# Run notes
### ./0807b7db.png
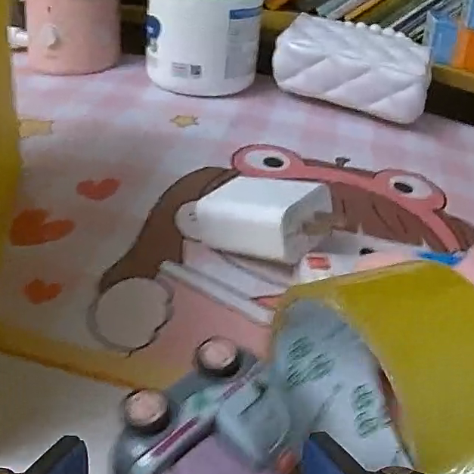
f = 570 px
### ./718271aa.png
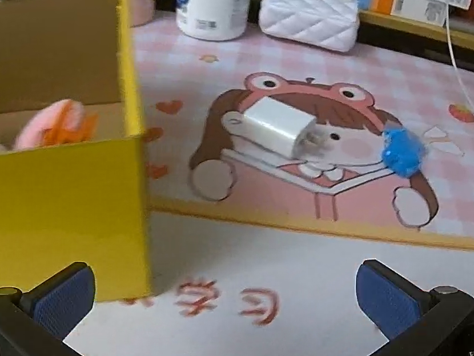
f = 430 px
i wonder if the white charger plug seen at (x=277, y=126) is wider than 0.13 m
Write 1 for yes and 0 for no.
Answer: 0
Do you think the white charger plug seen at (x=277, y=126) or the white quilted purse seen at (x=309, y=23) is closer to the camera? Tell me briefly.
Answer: That's the white charger plug.
